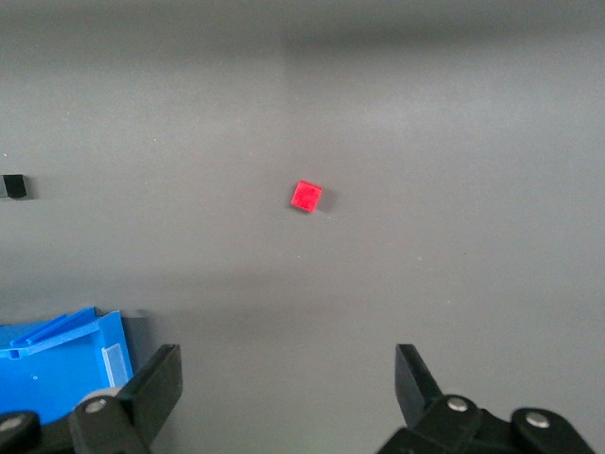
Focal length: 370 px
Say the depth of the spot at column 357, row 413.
626 mm
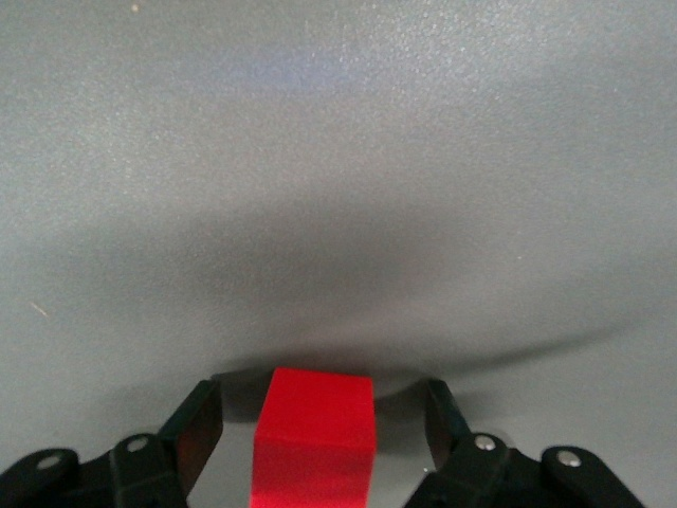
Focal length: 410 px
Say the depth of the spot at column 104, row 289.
137 mm
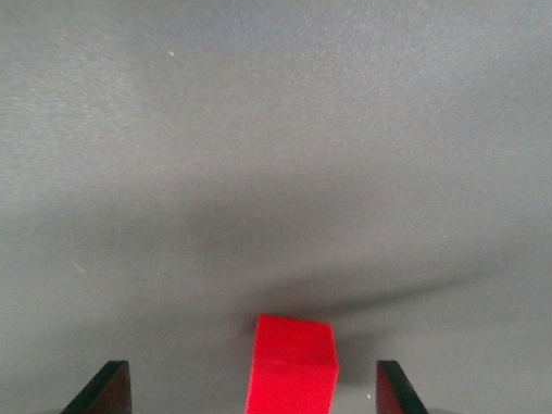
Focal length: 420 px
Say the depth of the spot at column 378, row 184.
180 mm
